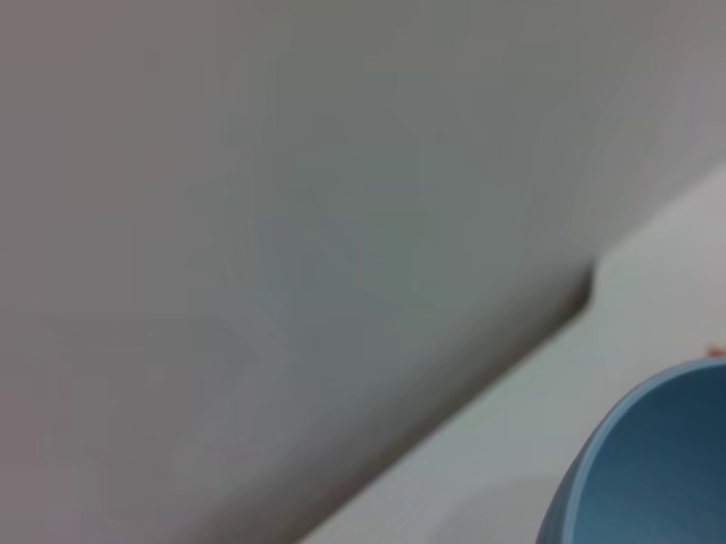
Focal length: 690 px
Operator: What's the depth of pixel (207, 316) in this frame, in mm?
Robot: 255mm
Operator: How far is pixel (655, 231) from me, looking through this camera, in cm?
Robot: 48.0cm
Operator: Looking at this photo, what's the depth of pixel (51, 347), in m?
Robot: 0.219m
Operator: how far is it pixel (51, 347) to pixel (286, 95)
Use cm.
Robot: 11.0cm
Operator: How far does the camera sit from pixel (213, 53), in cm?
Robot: 20.6cm
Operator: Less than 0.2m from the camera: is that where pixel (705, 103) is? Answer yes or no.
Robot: No
